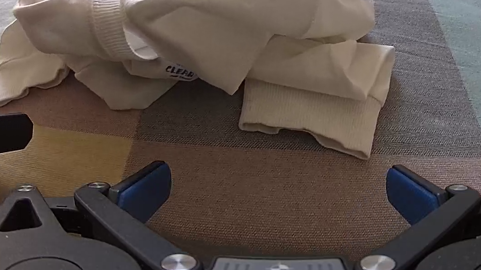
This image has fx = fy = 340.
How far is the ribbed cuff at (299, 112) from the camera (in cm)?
20.9
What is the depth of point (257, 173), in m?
0.188
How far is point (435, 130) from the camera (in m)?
0.213
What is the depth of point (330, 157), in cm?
19.6
